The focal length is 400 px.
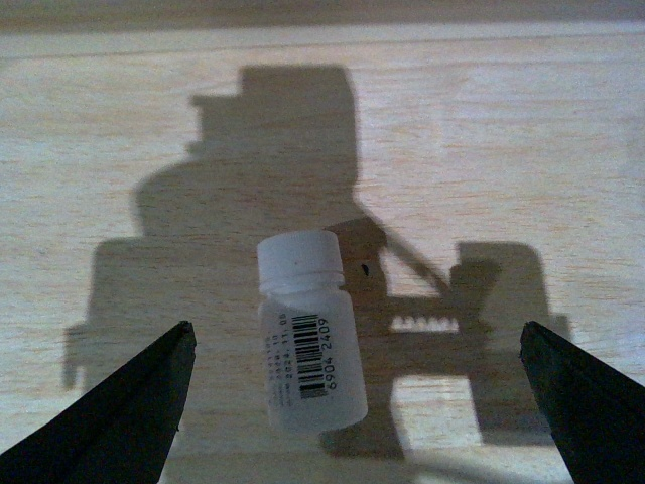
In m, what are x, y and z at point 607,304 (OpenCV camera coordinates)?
(0.102, 0.021, 0.143)

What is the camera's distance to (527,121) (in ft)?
0.53

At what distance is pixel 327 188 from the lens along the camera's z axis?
156 mm

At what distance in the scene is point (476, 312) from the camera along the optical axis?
144mm

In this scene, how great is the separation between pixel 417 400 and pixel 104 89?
0.18m

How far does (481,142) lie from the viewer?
0.521 feet

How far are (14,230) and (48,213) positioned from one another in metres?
0.01

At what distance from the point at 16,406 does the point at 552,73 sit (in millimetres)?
241

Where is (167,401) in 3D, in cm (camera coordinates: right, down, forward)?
(-3.4, 3.4, 8.7)

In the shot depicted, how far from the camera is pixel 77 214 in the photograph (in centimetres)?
15.7

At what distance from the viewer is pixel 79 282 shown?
151 millimetres

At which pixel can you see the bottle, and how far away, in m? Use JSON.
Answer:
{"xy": [307, 338], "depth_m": 0.110}

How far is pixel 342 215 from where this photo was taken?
0.502ft

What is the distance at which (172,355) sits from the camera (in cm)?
8.8

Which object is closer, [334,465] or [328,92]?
[334,465]

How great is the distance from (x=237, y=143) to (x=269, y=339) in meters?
0.09
